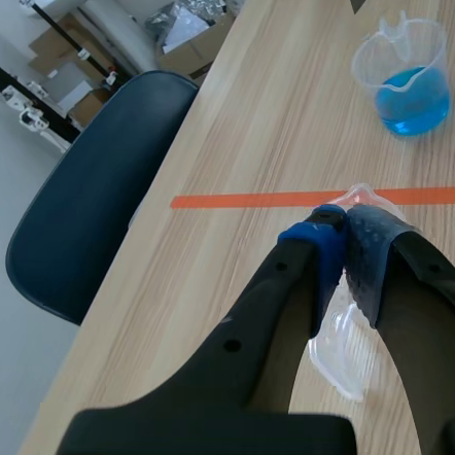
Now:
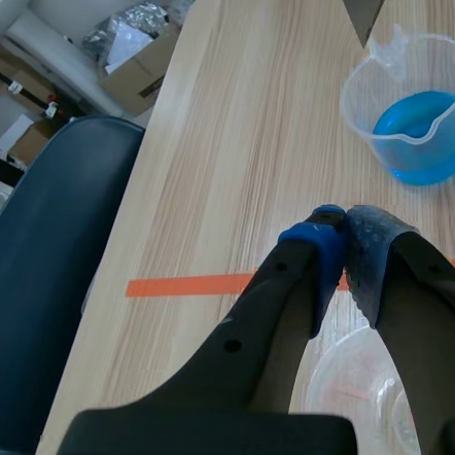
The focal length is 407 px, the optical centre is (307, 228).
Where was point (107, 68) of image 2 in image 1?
[164, 48]
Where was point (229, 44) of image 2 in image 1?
[277, 26]
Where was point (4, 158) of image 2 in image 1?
[64, 116]
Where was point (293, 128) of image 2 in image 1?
[319, 92]
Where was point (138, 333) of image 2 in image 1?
[176, 233]
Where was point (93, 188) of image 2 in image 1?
[152, 129]
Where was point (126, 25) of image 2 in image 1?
[186, 10]
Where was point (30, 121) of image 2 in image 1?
[89, 88]
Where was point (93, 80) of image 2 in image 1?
[150, 58]
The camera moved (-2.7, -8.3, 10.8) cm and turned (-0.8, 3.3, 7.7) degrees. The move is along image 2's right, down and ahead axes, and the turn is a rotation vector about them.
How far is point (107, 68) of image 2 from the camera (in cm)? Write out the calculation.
Same point in image 1: (164, 48)
Lens distortion: small
Corrected for the turn = (164, 48) rotated by (0.8, -3.3, -7.7) degrees = (112, 60)
Parallax in y = 60 - 68 = -8 px, too small to triangulate
Estimated depth ≈ 205.5 cm
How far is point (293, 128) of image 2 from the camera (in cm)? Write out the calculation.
Same point in image 1: (319, 92)
Lens distortion: small
Corrected for the turn = (319, 92) rotated by (0.8, -3.3, -7.7) degrees = (277, 87)
Parallax in y = 87 - 128 = -41 px
Pixels from centre = 87 - 228 = -141 px
Depth = (focal length × move down - pixels from centre × move ahead) / parallax = (407 × (-8.3) - (-141) × 10.8) / (-41) = (-3378.1 - (-1522.8)) / (-41) = -1855.3 / (-41) = 45.3 cm
